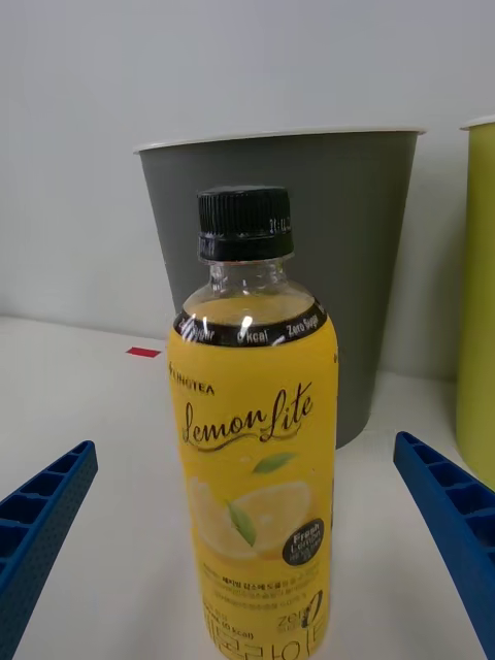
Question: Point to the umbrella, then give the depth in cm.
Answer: I don't see the umbrella anywhere in the frame.

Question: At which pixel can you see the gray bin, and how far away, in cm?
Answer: (310, 269), 25.0 cm

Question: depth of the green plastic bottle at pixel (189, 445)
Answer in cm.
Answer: There isn't a green plastic bottle in this view.

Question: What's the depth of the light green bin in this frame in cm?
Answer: 25.1 cm.

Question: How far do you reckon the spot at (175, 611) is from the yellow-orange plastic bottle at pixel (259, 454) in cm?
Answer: 14.0 cm.

